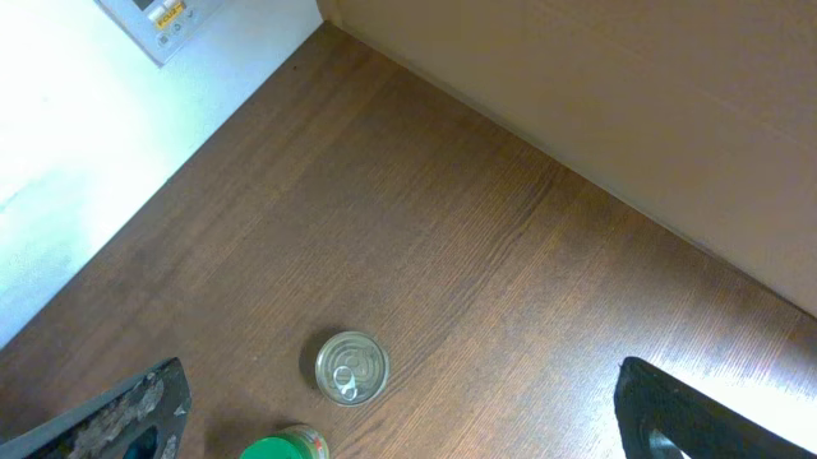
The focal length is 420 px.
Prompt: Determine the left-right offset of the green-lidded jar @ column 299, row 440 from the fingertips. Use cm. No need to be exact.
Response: left by 10

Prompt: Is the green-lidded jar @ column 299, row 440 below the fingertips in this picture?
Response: yes

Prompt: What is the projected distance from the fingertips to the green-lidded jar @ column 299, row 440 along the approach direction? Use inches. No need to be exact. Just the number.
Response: 8

